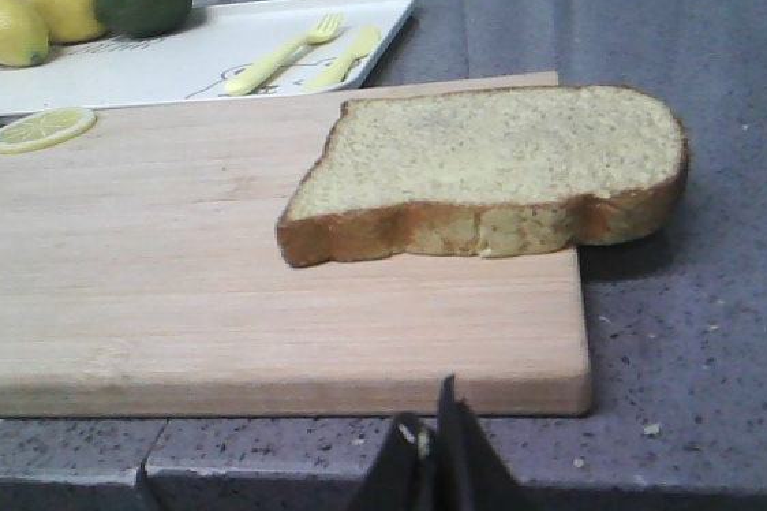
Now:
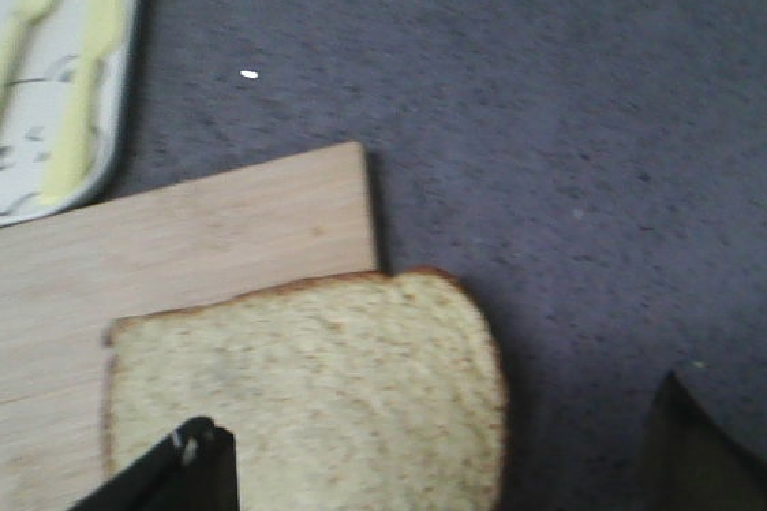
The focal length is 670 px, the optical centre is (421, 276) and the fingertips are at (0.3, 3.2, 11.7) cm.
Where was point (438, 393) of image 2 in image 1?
[621, 131]
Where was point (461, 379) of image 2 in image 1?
[643, 127]
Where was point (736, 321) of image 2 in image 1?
out of view
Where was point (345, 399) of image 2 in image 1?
[537, 129]
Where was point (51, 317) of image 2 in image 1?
[290, 126]
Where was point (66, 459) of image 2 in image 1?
[278, 181]
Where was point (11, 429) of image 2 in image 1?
[239, 167]
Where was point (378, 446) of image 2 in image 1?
[564, 147]
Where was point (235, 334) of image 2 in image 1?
[447, 105]
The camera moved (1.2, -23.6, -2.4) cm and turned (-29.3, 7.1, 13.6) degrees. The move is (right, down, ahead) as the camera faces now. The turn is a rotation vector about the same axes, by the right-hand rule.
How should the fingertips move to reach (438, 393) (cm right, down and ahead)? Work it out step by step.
Match in image 1: (621, 131)
Lens distortion: small
Without the rotation = (621, 131) rotated by (29.3, -7.1, -13.6) degrees = (482, -354)
Shift in y = -354 - 393 = -747 px
Pixels from centre = -354 - 276 = -630 px
Depth = (focal length * move down - pixels from centre * move ahead) / shift = (670 * (-23.6) - (-630) * (-2.4)) / (-747) = (-15812 - 1512) / (-747) = -17324 / (-747) = 23.2 cm
Right of the camera = (x - centre x) * depth / focal length = (438 - 421) * 23.2 / 670 = 0.6 cm
Down from the camera = (y - centre y) * depth / focal length = (393 - 276) * 23.2 / 670 = 4.1 cm
From the fingertips = (right, down, depth) - fingertips = (0.6, 4.1, 23.2) - (0.3, 3.2, 11.7) = (0.3, 0.9, 11.5) cm
Would the fingertips close on that exact spot? no
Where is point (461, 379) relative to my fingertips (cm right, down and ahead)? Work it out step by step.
Match in image 1: (643, 127)
Lens distortion: small
Without the rotation = (643, 127) rotated by (29.3, -7.1, -13.6) degrees = (508, -366)
Shift in y = -366 - 379 = -745 px
Pixels from centre = -366 - 276 = -642 px
Depth = (focal length * move down - pixels from centre * move ahead) / shift = (670 * (-23.6) - (-642) * (-2.4)) / (-745) = (-15812 - 1540.8) / (-745) = -17352.8 / (-745) = 23.3 cm
Right of the camera = (x - centre x) * depth / focal length = (461 - 421) * 23.3 / 670 = 1.4 cm
Down from the camera = (y - centre y) * depth / focal length = (379 - 276) * 23.3 / 670 = 3.6 cm
From the fingertips = (right, down, depth) - fingertips = (1.4, 3.6, 23.3) - (0.3, 3.2, 11.7) = (1.1, 0.4, 11.6) cm
Would the fingertips close on that exact spot? no
